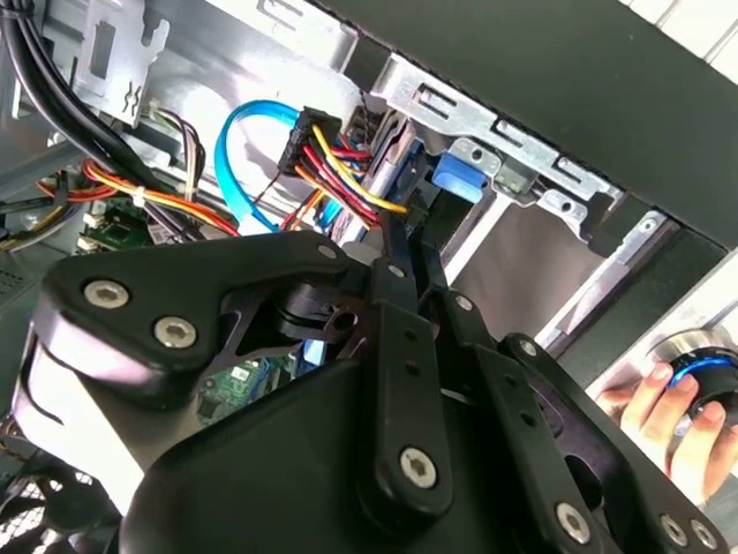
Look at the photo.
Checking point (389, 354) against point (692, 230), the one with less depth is point (389, 354).
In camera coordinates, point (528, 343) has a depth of 0.122 metres.
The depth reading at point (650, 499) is 0.083 metres.
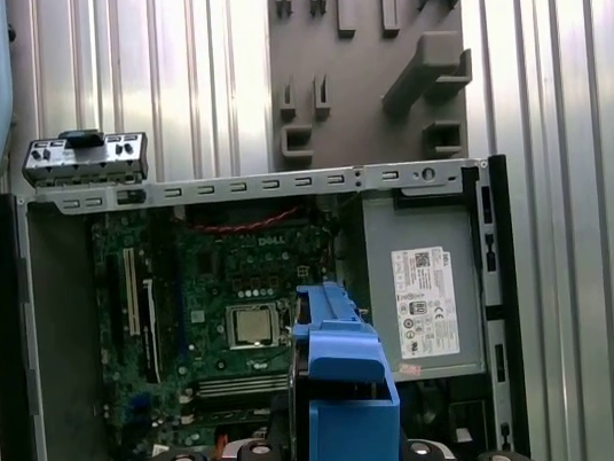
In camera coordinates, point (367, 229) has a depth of 0.324 metres.
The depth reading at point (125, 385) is 0.448 metres.
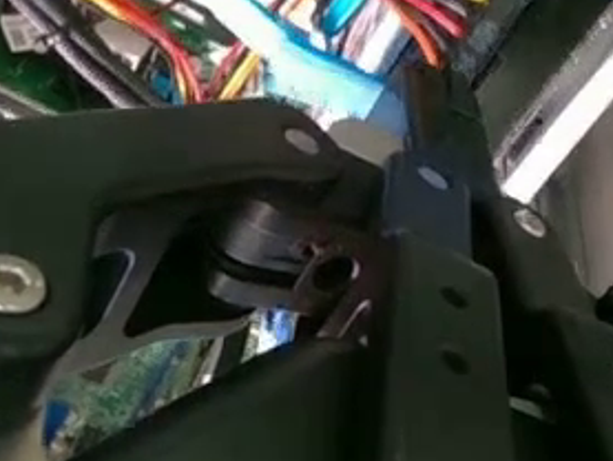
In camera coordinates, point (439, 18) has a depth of 0.151 metres.
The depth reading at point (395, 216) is 0.111 metres.
